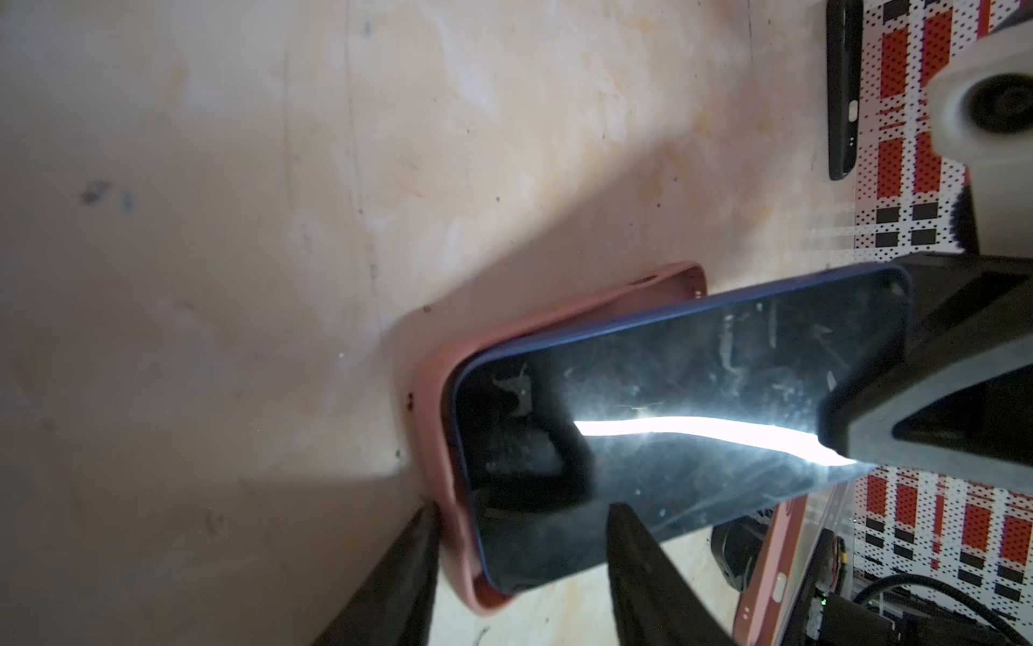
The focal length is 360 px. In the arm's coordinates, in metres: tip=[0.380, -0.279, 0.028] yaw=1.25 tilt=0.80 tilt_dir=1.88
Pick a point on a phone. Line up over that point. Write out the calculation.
Phone: at (658, 411)
Going straight down, the gripper lands at: (514, 524)
Error right in the image ≈ 0.038 m
Error up in the image ≈ 0.025 m
Image right, in the arm's axes = (cos(yaw), sin(yaw)) = (cos(1.25), sin(1.25)) = (0.315, 0.949)
Image up, in the arm's axes = (-sin(yaw), cos(yaw)) = (-0.949, 0.315)
Move = error right × image right + error up × image up = 0.038 × (0.315, 0.949) + 0.025 × (-0.949, 0.315) = (-0.012, 0.044) m
Target = tip + move = (0.380, -0.279) + (-0.012, 0.044) = (0.368, -0.235) m
Distance to move = √((-0.012)² + 0.044²) = 0.046 m
Lined up to begin with (within 0.02 m)? 0.046 ≥ 0.02, so no
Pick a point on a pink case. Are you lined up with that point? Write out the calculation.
Pink case: at (432, 382)
Going straight down, the gripper lands at: (514, 524)
Error right in the image ≈ -0.018 m
Error up in the image ≈ 0.036 m
Image right, in the arm's axes = (cos(yaw), sin(yaw)) = (cos(1.25), sin(1.25)) = (0.315, 0.949)
Image up, in the arm's axes = (-sin(yaw), cos(yaw)) = (-0.949, 0.315)
Move = error right × image right + error up × image up = -0.018 × (0.315, 0.949) + 0.036 × (-0.949, 0.315) = (-0.040, -0.006) m
Target = tip + move = (0.380, -0.279) + (-0.040, -0.006) = (0.340, -0.285) m
Distance to move = √((-0.040)² + (-0.006)²) = 0.040 m
Lined up (within 0.02 m)? 0.040 ≥ 0.02, so no
